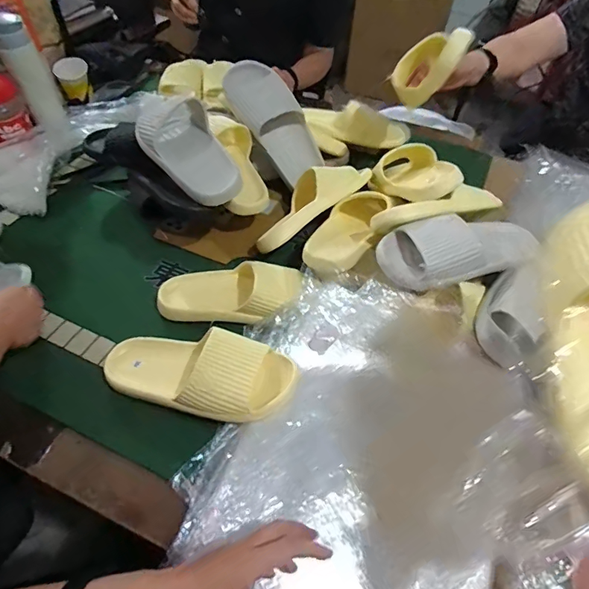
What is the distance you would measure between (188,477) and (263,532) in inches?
5.32

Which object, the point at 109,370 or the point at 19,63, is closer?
the point at 109,370

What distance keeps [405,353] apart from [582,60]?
92.6 centimetres

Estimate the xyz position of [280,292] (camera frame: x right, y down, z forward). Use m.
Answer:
(-0.020, -0.003, 0.626)

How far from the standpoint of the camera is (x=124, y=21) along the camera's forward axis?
4.335ft

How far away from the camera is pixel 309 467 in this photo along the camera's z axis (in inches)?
19.45

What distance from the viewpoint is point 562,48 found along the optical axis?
3.122 feet

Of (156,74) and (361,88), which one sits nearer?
(156,74)

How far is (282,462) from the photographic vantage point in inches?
19.39

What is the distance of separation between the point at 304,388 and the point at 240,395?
87 millimetres

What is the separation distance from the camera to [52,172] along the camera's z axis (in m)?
0.793

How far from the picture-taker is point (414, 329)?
605 millimetres

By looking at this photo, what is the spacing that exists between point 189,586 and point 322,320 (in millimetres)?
330

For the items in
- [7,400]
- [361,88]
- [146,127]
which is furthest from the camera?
[361,88]

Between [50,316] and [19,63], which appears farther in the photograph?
[19,63]

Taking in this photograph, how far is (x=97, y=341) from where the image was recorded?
2.008 ft

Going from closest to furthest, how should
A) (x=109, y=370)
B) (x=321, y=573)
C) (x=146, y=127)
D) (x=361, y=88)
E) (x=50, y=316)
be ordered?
(x=321, y=573), (x=109, y=370), (x=50, y=316), (x=146, y=127), (x=361, y=88)

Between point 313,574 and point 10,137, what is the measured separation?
86.7cm

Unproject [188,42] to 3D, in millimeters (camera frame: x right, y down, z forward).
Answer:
(-338, -801, 1391)

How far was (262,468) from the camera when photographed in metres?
0.485

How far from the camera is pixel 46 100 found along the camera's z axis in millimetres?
911

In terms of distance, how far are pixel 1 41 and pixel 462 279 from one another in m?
0.864

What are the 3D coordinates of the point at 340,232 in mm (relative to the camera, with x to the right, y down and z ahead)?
(75, -102, 714)
